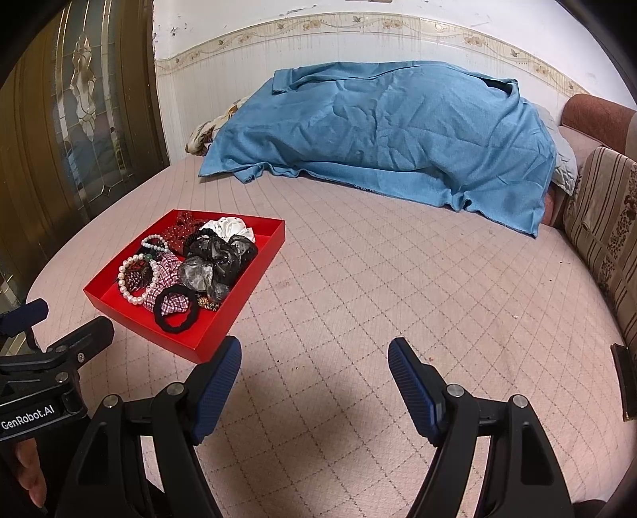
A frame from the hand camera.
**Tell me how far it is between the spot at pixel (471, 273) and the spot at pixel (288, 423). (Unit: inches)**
Straight line: 12.8 in.

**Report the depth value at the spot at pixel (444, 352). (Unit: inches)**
It's 8.9 in away.

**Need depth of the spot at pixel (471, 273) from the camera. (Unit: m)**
Roughly 0.321 m.

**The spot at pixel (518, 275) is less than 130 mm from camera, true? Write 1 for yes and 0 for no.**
0

